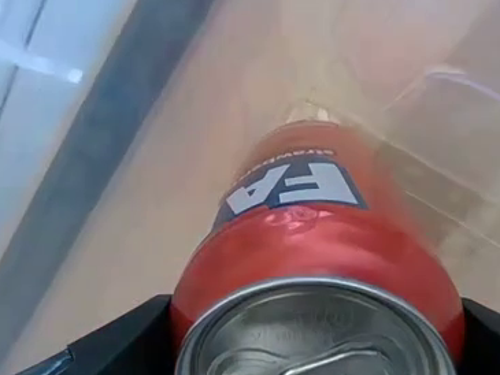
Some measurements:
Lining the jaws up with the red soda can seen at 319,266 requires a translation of 0.2 cm right and 2.4 cm up.
